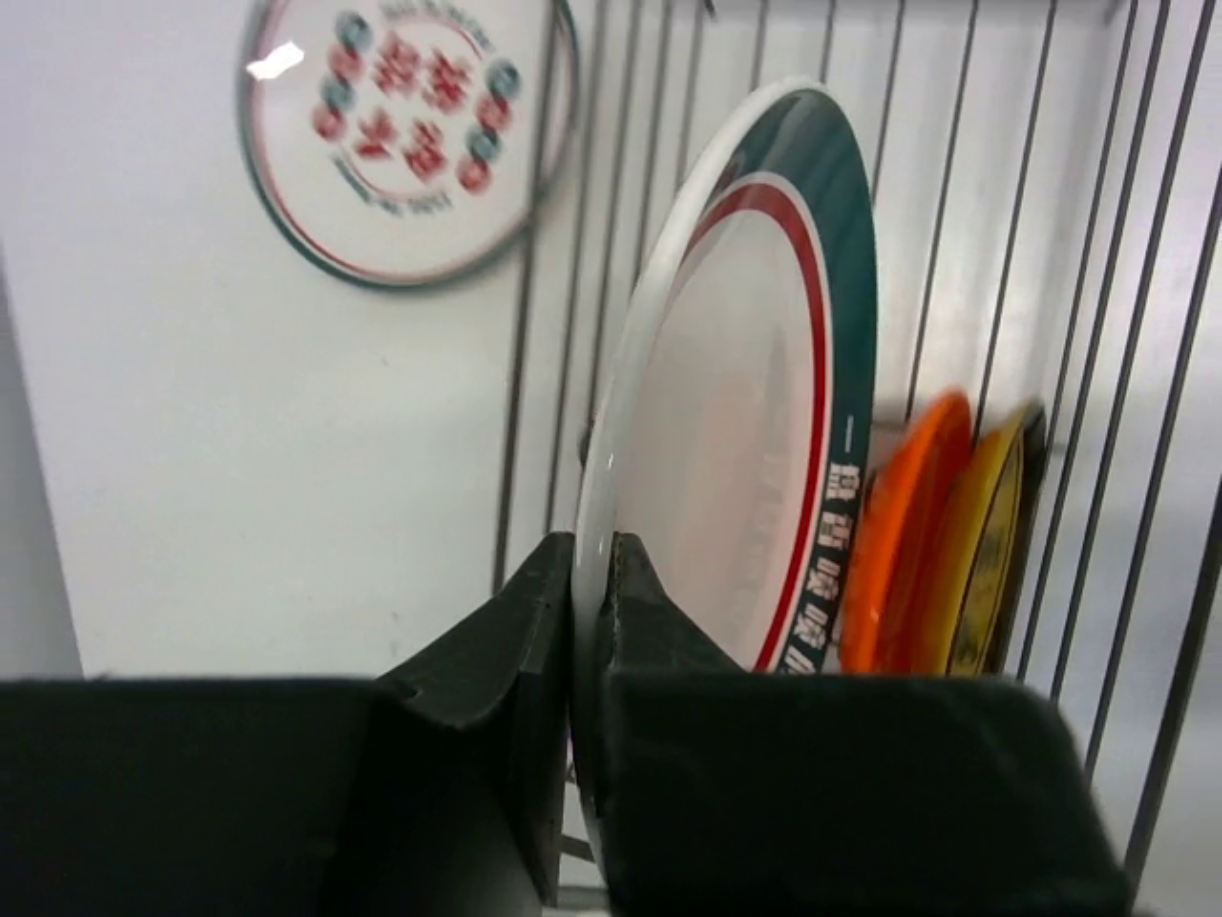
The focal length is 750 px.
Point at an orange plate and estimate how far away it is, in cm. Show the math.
Location: (909, 495)
Endpoints: (864, 520), (932, 539)
Apparent size = √((932 - 864)² + (539 - 520)²) = 71 px
Physical size ≈ 2.3 cm
Distance = focal length × physical size / apparent size = 750 × 2.3 / 71 = 24.3 cm
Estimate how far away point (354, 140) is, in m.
0.412
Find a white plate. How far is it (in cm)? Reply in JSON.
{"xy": [388, 113], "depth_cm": 40.5}
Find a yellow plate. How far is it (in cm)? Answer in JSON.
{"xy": [957, 619], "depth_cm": 23.4}
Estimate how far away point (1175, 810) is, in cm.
35.2
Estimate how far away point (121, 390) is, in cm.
48.8
